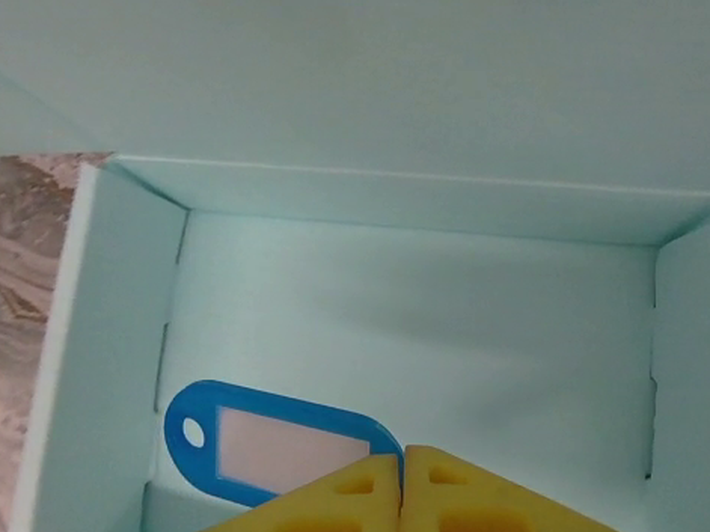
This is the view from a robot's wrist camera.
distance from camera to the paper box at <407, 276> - 17.0 centimetres.
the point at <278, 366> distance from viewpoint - 17.3 centimetres.
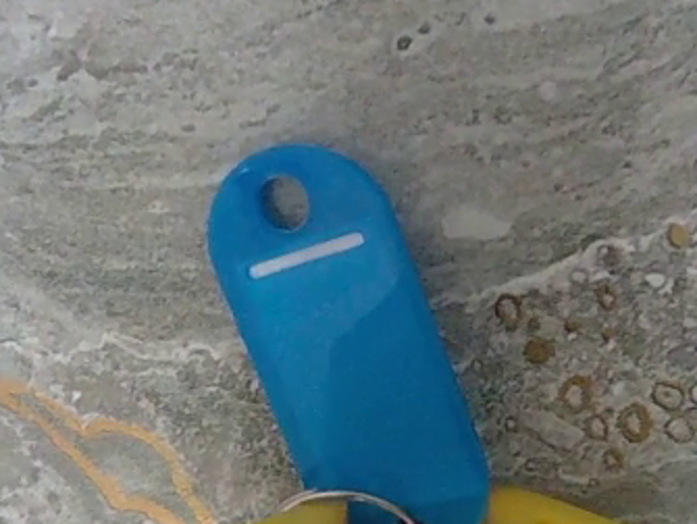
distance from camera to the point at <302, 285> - 8.7 centimetres.
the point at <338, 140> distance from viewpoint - 8.8 centimetres.
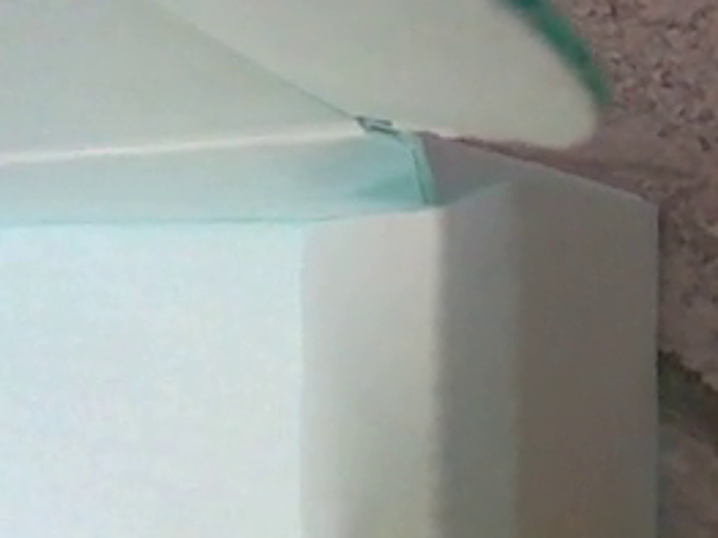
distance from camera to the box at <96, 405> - 16.2 centimetres.
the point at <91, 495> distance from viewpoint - 16.4 centimetres.
